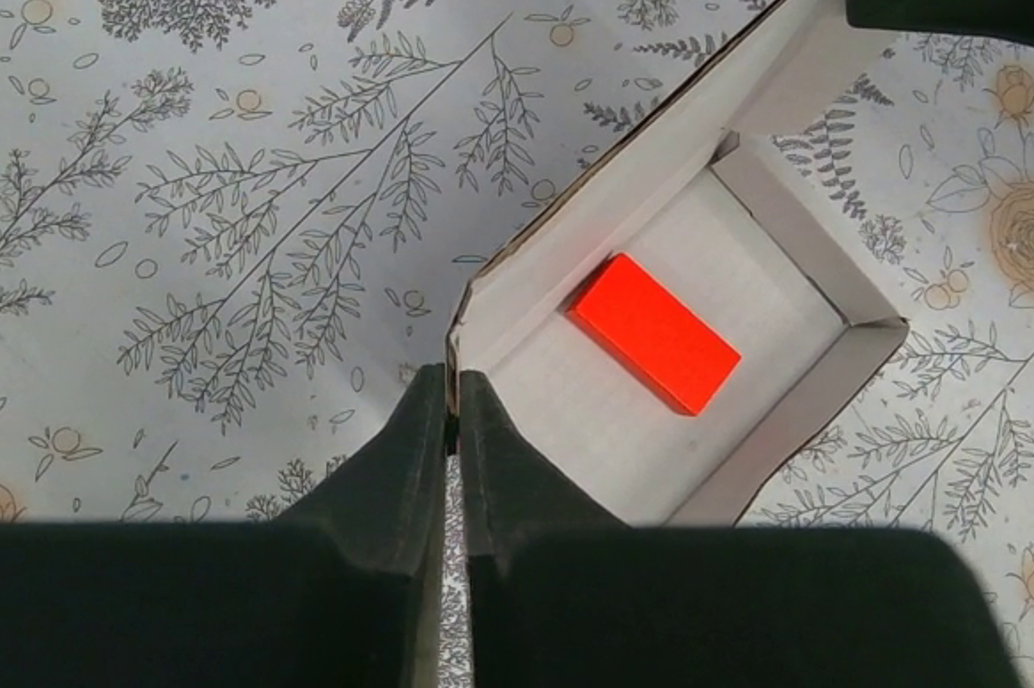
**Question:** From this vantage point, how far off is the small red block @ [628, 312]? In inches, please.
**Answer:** 9.3 in

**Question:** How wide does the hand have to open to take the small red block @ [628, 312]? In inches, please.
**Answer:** 1.1 in

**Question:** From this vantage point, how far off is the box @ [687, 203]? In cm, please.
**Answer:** 25.7 cm

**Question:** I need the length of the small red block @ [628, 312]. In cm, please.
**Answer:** 5.1 cm

